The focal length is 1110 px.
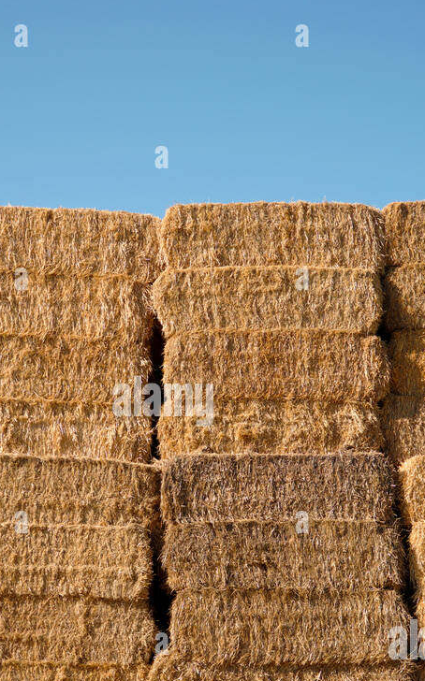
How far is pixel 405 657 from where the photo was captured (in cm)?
600

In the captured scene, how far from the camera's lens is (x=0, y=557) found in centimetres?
609

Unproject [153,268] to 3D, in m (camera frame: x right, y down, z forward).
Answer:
(-0.37, -0.45, 6.91)

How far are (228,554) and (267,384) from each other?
42.1 inches

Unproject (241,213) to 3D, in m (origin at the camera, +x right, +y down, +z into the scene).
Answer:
(0.17, -0.78, 6.95)

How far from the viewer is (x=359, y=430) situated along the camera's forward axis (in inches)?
258

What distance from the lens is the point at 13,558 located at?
608cm

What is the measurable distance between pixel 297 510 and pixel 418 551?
0.73 meters

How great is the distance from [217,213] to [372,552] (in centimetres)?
227

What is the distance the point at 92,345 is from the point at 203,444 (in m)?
0.91

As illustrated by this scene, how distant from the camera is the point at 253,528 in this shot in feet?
20.3

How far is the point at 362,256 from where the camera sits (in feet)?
22.6

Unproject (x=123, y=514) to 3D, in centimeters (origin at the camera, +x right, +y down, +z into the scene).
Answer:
(-51, 99, 625)

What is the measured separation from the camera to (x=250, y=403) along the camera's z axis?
662 cm

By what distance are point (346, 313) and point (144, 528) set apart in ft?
5.82

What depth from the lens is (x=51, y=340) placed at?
667 cm

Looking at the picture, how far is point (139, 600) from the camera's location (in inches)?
239

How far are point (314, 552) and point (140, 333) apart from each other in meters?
1.68
